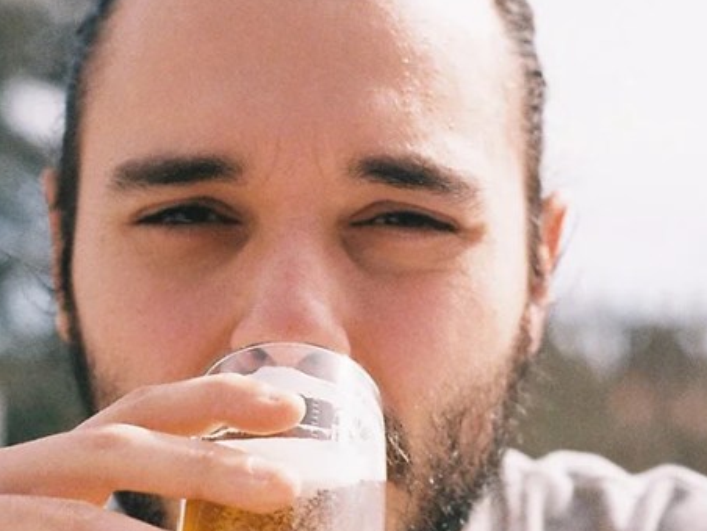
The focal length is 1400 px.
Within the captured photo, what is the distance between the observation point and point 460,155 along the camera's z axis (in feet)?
4.73

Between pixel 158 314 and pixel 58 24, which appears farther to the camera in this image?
pixel 58 24

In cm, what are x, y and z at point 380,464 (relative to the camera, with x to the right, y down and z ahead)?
(2, 16, 109)

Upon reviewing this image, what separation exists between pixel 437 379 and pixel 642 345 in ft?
19.1

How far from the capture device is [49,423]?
9.95 meters

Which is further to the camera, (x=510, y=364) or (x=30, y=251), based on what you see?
(x=30, y=251)

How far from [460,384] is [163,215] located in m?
0.34

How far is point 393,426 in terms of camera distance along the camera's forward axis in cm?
134

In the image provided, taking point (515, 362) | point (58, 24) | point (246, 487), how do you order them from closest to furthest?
point (246, 487) < point (515, 362) < point (58, 24)

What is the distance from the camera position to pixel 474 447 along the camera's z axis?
1.44 metres

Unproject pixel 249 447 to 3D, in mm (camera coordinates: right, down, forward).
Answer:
(-76, 133, 1022)

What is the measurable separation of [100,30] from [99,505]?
0.74m

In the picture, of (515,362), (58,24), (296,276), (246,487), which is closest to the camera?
(246,487)

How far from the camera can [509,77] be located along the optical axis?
1.61m

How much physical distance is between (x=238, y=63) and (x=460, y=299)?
325mm

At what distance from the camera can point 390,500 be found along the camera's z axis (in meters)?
1.36

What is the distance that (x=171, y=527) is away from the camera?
4.34 feet

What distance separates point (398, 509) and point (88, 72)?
2.10 ft

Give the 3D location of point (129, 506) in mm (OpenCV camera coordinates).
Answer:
(-247, 265, 1533)

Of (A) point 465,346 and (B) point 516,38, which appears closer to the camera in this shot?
(A) point 465,346

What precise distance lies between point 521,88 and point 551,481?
19.1 inches

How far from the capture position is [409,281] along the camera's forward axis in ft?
4.53

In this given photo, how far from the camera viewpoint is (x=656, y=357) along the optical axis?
23.0 feet
